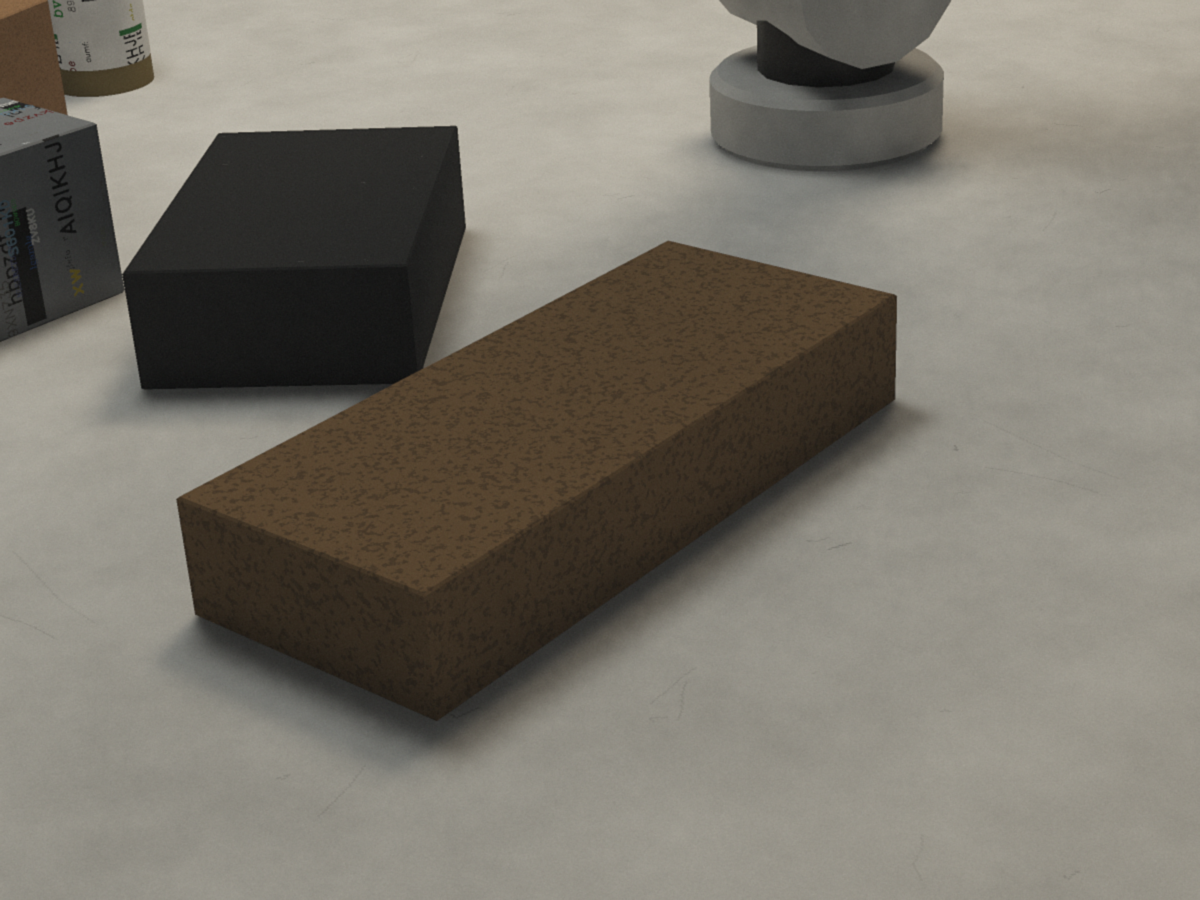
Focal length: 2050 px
[INFO] closer to viewer point (239,259) vs the box near (535,471): the box near (535,471)
[INFO] sensor-to-point (1009,51) distance: 114 cm
[INFO] point (110,215) depth (from camera): 87 cm
[INFO] farther item, point (923,2) vs point (638,721): point (923,2)
[INFO] point (589,505) ↔ the box near (535,471) distance: 2 cm
[INFO] point (299,98) to point (239,259) straight line: 37 cm
